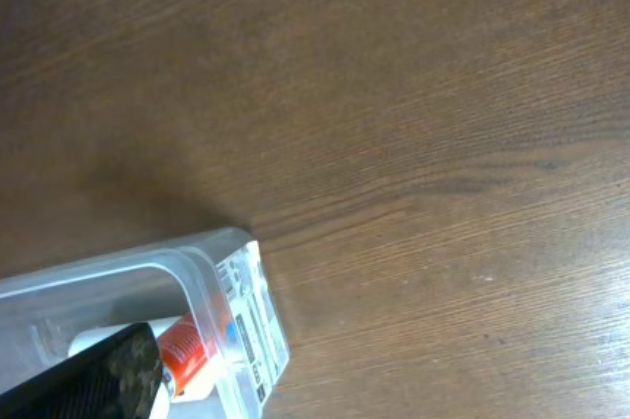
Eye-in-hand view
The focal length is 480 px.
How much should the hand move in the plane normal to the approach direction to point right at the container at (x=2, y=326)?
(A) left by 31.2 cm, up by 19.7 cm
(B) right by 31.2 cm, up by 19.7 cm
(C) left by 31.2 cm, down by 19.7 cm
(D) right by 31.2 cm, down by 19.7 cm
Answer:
(C)
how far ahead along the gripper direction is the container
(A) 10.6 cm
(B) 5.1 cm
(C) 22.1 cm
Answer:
(C)
